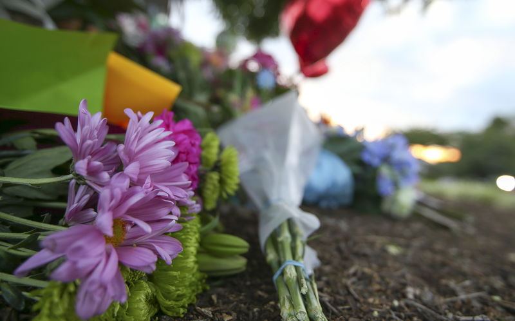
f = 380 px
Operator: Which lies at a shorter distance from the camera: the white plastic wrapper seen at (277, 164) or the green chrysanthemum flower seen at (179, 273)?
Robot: The green chrysanthemum flower
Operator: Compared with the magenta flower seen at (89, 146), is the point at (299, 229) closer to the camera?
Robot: No
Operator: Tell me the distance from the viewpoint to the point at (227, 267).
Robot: ~380mm
